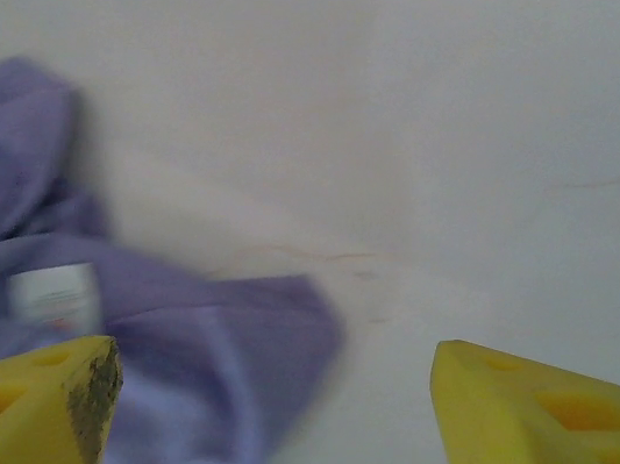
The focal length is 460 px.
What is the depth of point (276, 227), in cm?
24.6
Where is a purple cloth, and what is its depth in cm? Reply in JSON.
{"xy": [227, 359], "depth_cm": 19.8}
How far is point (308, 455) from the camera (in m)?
0.223
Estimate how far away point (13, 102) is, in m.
0.239
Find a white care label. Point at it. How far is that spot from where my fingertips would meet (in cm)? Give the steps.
Where the fingertips would meet: at (276, 360), depth ≈ 9.4 cm
White care label: at (58, 295), depth ≈ 20.1 cm
Forward = object depth - fingertip depth = 20.1 - 9.4 = 10.7 cm
Right of the fingertips ≈ -9.5 cm
Down from the fingertips ≈ 1.0 cm
Straight-line distance = sqrt(forward^2 + right^2 + down^2) = sqrt(10.7^2 + (-9.5)^2 + 1.0^2) = 14.3 cm
